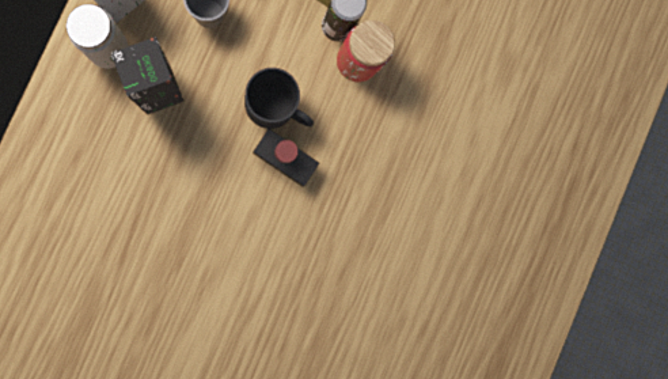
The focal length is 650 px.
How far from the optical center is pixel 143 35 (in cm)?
103.8

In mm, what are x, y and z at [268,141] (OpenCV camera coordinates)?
(-106, -76, 1022)

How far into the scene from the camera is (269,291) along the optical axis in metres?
1.060

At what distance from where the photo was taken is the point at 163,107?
1031 mm

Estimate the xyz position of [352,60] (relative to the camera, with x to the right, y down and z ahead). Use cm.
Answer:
(2.6, -19.5, 97.4)

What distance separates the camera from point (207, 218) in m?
1.048

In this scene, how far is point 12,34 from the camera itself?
158.2 centimetres

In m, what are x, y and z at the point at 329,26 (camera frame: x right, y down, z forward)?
(-0.009, -0.260, 1.023)

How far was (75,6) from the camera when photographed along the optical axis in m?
1.023

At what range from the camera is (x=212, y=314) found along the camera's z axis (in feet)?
3.431

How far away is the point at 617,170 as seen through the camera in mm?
1149

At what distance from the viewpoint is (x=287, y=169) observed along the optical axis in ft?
3.363
